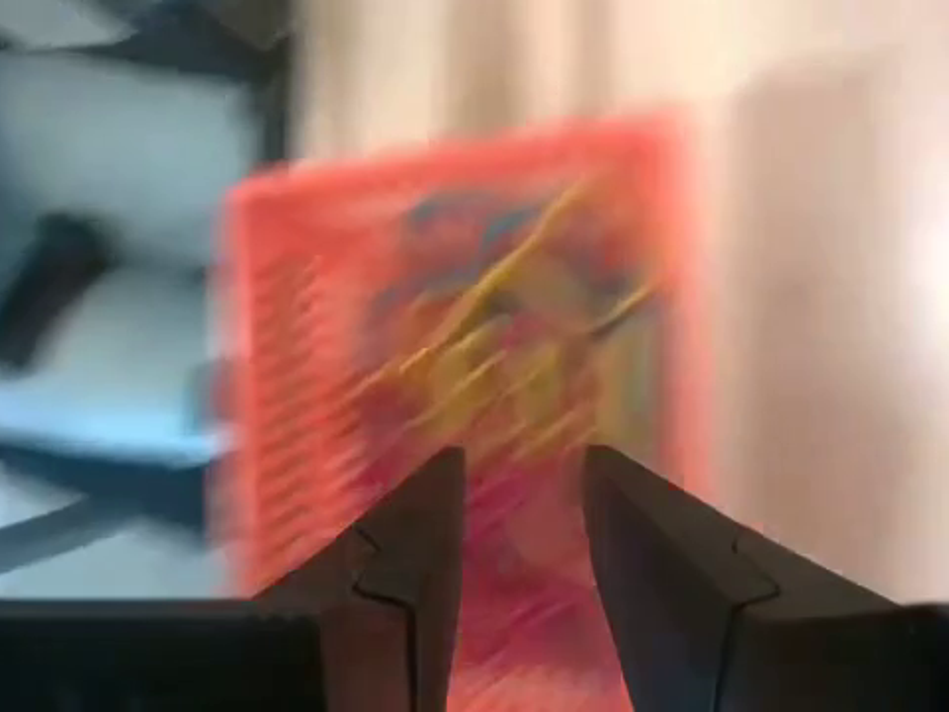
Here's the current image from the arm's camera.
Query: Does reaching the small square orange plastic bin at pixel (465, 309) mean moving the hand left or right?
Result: Left
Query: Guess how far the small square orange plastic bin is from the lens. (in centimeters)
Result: 19.0 centimetres
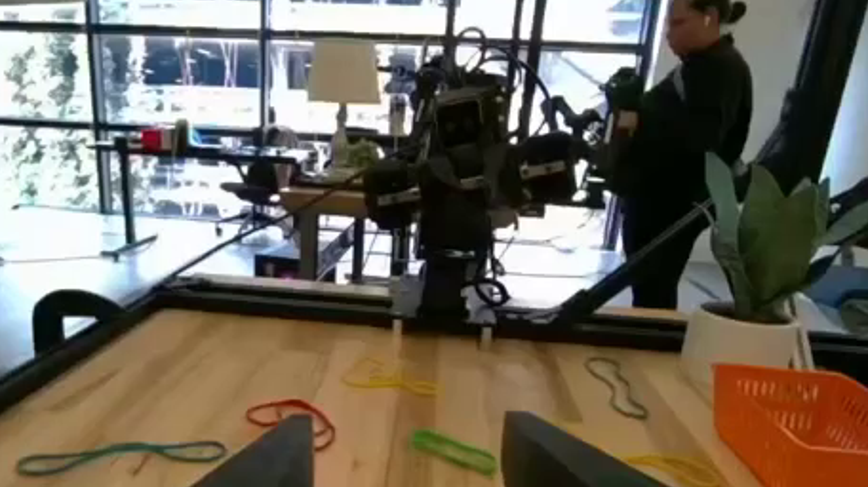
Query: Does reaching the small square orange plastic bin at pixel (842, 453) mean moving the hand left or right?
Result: Right
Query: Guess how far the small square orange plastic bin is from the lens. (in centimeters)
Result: 39.6 centimetres
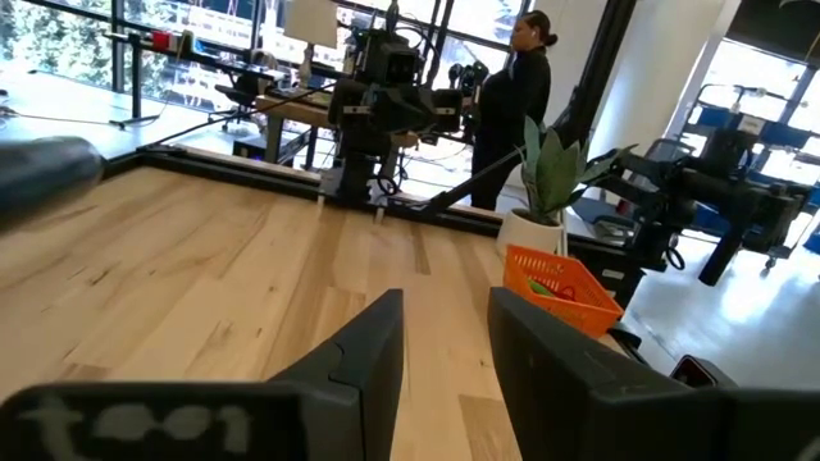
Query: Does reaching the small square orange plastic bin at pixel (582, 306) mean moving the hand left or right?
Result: Right
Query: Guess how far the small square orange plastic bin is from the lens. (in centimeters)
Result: 45.7 centimetres
